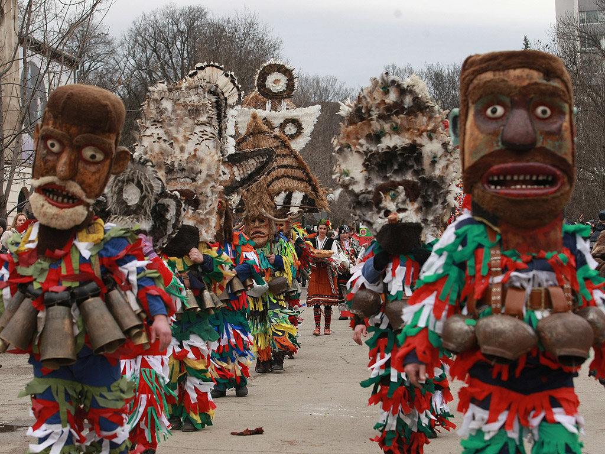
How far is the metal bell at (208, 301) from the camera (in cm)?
652.3
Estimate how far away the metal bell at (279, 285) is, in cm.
970.3
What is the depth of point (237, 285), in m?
7.332
